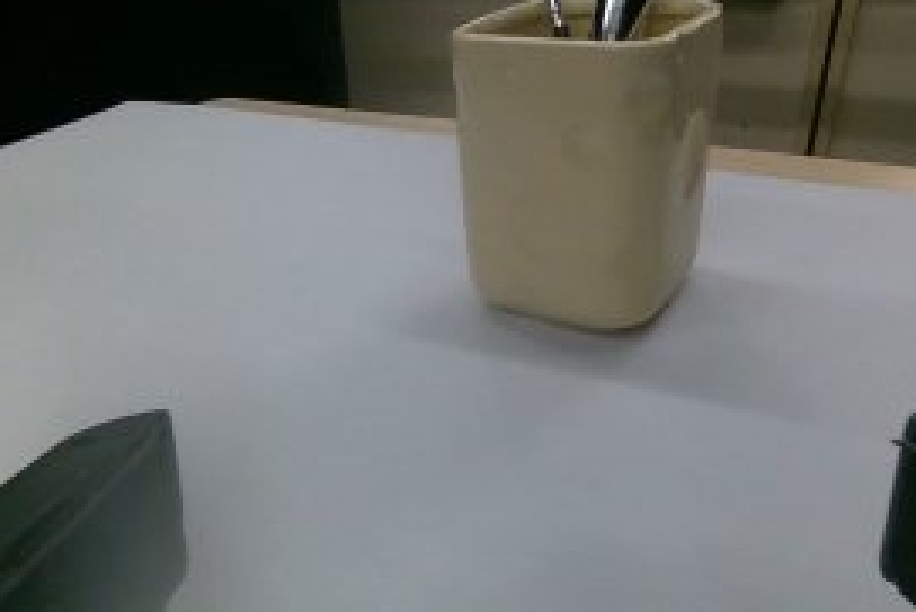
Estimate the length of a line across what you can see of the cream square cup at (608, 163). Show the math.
Actual span ≈ 9.2 cm
Endpoints: (461, 163), (704, 163)
Span in pixels = 704 − 461 = 243 px
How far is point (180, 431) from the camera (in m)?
0.264
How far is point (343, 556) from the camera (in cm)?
21.0
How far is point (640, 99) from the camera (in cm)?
23.2
